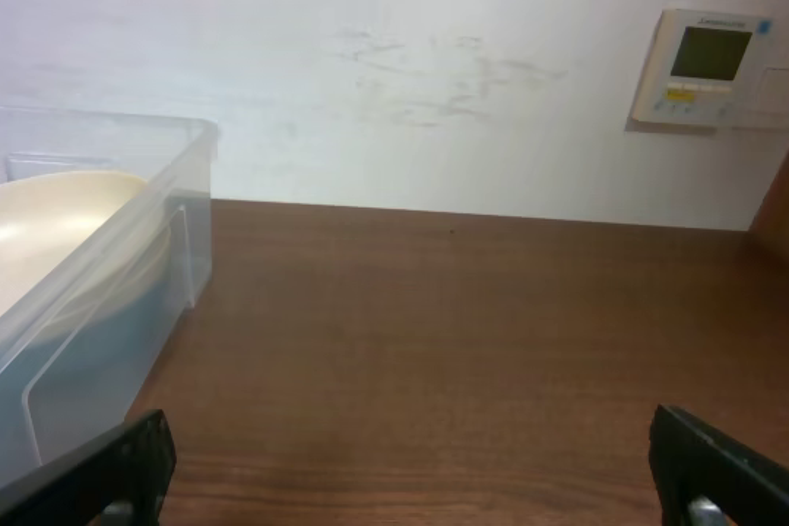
**Question:** teleop check: sideways distance from claw to the container located at (x=40, y=385)? A rough figure will do. Spell it out.
**Answer:** Fifteen centimetres left.

